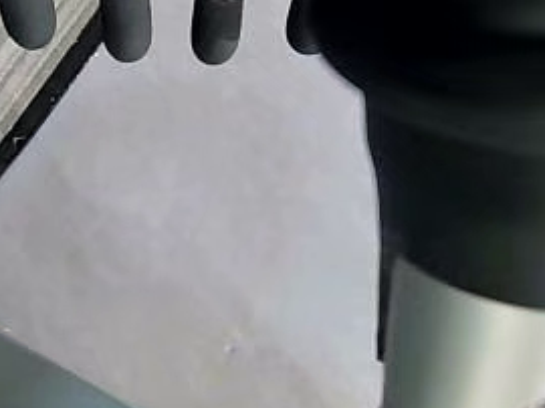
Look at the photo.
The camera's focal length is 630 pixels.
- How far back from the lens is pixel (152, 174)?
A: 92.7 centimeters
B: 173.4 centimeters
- A: 92.7 centimeters
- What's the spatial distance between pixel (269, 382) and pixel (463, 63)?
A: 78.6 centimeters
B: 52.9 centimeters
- A: 78.6 centimeters
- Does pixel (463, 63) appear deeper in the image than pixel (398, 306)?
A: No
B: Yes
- A: No
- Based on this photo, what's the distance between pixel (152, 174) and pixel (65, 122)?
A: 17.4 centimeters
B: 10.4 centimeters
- A: 17.4 centimeters
